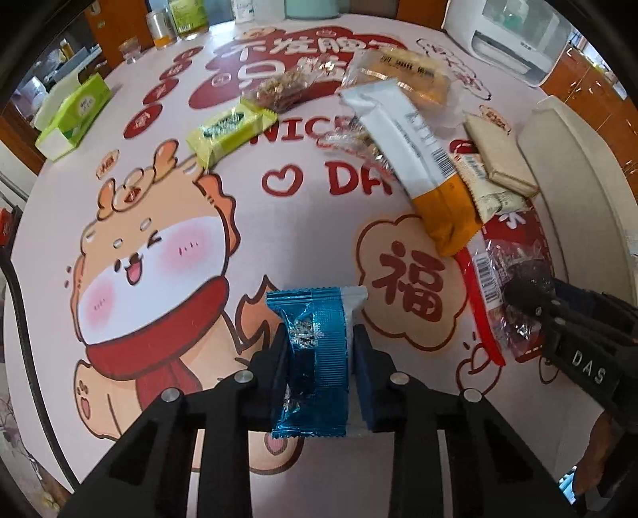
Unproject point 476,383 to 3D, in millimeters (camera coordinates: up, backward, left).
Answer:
(-76, -126, -107)

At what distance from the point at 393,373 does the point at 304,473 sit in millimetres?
100

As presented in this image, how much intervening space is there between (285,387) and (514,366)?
167 mm

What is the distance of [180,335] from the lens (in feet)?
0.435

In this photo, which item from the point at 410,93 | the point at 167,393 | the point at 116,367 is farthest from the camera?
the point at 410,93

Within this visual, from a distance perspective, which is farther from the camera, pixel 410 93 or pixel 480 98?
pixel 480 98

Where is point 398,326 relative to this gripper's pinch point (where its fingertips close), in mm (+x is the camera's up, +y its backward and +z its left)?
(1, -7, -49)

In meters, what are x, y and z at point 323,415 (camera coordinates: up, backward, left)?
(-0.063, -0.093, -0.003)

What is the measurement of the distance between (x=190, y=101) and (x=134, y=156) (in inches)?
3.42

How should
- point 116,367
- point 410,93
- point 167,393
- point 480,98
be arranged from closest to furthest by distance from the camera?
point 167,393, point 116,367, point 410,93, point 480,98

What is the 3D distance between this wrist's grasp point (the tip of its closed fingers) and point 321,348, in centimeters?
2.8

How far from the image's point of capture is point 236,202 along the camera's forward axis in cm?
15.8

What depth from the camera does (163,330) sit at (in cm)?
13.3

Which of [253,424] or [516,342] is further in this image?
[516,342]

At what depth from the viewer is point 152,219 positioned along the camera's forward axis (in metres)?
0.155

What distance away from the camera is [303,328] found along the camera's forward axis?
4.25 inches

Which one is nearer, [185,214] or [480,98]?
[185,214]

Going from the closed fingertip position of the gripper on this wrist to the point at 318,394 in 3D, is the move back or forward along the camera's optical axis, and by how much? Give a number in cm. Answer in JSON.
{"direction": "back", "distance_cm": 3.5}

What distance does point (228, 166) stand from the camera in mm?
167

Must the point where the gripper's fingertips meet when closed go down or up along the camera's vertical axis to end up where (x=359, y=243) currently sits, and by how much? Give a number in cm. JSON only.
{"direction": "up", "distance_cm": 5.2}

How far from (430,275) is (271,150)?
0.481 ft

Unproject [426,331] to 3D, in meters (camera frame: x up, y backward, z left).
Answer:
(-0.038, -0.137, -0.067)

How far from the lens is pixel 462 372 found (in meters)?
0.129

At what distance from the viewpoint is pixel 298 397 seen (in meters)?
0.097

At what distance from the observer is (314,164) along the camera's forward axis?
168 mm

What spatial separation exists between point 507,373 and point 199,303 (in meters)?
0.219

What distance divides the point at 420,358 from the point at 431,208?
9.3 cm
